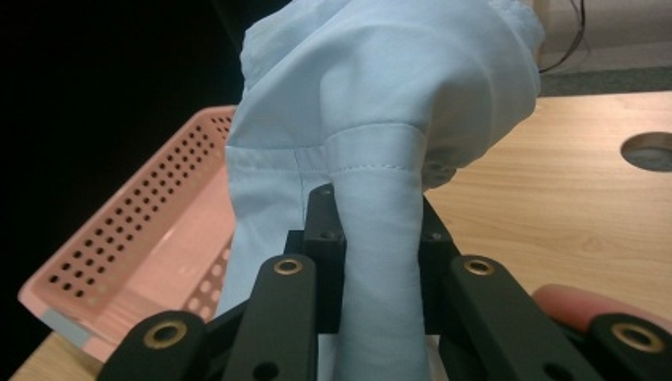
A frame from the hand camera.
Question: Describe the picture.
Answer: A black gripper holds a light blue stitched cloth item above a light wooden table, with a pink perforated plastic basket to the left and what looks like a fingertip at the lower right.

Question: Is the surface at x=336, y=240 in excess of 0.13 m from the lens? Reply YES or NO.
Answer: NO

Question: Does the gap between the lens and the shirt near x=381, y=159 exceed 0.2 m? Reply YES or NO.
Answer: NO

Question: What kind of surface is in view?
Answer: It is a light wood-grain tabletop with a round hole in it.

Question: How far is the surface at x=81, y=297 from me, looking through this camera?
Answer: 0.376 m

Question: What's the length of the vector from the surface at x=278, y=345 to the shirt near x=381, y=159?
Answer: 0.044 m

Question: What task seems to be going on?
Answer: A gripper is holding up a light blue piece of fabric, perhaps to move it into or out of a basket.

